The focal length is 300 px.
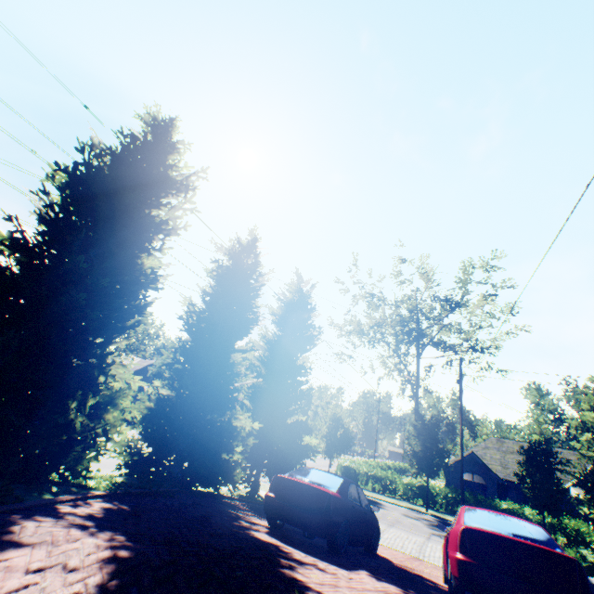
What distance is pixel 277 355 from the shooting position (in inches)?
653

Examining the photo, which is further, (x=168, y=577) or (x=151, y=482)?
(x=151, y=482)

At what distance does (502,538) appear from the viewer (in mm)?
4863

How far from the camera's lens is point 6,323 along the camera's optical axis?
6.10 metres

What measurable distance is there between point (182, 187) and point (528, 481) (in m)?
28.2

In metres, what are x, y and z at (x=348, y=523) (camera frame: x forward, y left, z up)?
(7.09, -1.23, -5.42)

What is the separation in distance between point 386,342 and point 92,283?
1329 inches

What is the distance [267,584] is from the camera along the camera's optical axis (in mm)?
3783

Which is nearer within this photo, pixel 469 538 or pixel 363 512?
pixel 469 538

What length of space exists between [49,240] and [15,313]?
8.25 ft

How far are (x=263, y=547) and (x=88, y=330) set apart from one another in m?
5.74

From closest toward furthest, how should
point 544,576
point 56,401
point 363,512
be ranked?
point 544,576 → point 56,401 → point 363,512

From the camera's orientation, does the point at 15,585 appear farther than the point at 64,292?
No

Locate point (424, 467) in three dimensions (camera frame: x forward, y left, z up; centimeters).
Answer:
(2270, -976, -1302)

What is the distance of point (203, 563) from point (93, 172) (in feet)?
26.4

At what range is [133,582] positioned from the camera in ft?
10.5

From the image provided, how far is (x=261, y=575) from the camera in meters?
4.04

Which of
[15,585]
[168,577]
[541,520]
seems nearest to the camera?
[15,585]

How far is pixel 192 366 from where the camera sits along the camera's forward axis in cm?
1115

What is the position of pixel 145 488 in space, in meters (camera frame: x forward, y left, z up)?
(7.72, 3.95, -4.98)

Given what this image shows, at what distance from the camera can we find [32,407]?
5.95 m

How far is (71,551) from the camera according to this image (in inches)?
138

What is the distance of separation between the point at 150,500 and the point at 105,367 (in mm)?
3268
